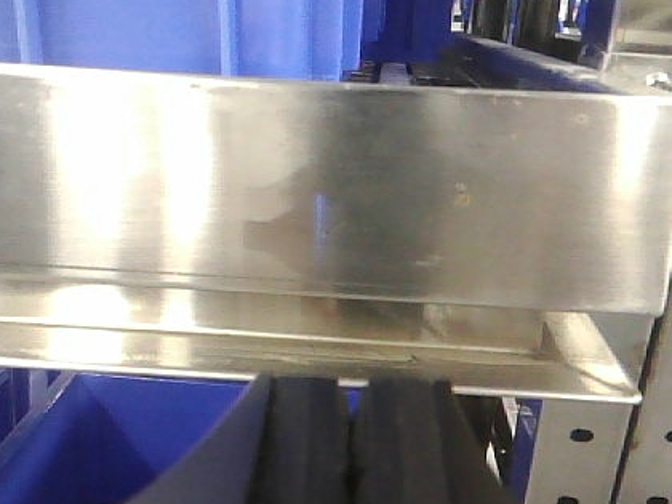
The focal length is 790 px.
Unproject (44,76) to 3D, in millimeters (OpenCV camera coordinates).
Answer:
(-85, -51, 232)

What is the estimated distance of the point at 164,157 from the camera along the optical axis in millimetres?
241

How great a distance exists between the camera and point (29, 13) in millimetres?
256

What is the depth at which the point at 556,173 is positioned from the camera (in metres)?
0.242

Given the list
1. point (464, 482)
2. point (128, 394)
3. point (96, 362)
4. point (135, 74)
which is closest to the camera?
point (464, 482)

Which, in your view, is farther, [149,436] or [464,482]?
[149,436]

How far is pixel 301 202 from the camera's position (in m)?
0.246

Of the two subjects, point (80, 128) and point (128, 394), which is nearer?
point (80, 128)

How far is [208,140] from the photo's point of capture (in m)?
0.238

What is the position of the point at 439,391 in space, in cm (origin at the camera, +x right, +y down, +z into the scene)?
(1.4, 1.9, 10.9)

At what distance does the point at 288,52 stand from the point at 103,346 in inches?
5.35

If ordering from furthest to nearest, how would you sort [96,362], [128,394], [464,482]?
[128,394] > [96,362] > [464,482]

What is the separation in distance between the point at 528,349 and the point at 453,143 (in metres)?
0.091

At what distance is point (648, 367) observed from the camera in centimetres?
42.7

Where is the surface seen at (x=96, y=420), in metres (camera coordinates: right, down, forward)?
(-0.272, 0.192, 0.900)

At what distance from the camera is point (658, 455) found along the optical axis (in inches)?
17.49

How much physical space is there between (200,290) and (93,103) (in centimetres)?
7.7

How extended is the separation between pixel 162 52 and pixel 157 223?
59 mm

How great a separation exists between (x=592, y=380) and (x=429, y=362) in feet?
0.187

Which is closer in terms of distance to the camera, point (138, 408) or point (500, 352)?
point (500, 352)

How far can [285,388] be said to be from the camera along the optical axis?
110 mm

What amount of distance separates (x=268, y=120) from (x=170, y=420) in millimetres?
727

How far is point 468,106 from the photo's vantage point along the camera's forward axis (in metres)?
0.235
